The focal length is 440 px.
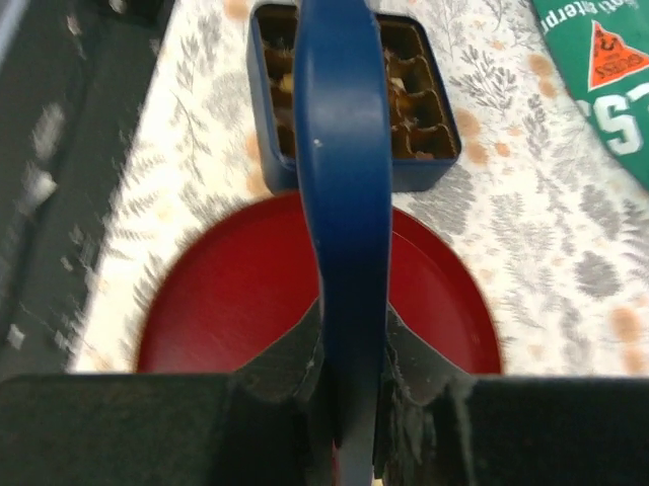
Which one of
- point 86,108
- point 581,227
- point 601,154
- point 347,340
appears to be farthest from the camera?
point 601,154

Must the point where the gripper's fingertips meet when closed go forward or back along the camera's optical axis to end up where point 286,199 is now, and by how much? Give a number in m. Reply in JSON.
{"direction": "forward", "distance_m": 0.244}

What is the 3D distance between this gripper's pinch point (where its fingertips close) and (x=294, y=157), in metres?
0.272

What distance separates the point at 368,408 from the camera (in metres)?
0.092

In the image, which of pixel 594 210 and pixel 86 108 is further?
pixel 594 210

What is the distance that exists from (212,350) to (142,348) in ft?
0.164

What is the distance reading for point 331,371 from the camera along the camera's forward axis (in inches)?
3.46

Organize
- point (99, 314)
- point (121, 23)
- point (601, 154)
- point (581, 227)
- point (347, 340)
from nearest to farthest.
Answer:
point (347, 340) → point (99, 314) → point (121, 23) → point (581, 227) → point (601, 154)

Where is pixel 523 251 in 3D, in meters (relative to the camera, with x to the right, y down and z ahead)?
(0.215, 0.009, 0.458)

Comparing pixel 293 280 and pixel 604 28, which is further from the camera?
pixel 604 28

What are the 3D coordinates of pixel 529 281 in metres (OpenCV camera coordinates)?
(0.216, 0.041, 0.446)

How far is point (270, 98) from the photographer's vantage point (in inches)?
15.34

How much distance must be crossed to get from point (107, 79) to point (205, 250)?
0.630 feet

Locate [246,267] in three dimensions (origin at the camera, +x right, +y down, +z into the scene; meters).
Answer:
(-0.065, 0.021, 0.379)

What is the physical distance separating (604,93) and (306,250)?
446 mm

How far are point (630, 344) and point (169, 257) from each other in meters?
0.474

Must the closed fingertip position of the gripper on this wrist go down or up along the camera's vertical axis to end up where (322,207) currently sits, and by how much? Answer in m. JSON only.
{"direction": "up", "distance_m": 0.026}

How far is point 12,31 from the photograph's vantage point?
0.412 meters

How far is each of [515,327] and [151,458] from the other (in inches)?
17.56

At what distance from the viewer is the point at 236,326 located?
35.9 cm

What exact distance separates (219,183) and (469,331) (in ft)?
0.880

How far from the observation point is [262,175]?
0.419 m

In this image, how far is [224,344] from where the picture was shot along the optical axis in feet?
1.156

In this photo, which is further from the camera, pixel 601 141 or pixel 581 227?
pixel 601 141

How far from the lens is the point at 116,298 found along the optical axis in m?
0.350

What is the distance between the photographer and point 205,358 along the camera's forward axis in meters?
0.345

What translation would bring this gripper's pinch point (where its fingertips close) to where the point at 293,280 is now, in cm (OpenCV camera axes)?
(-3.6, 1.3, 23.6)
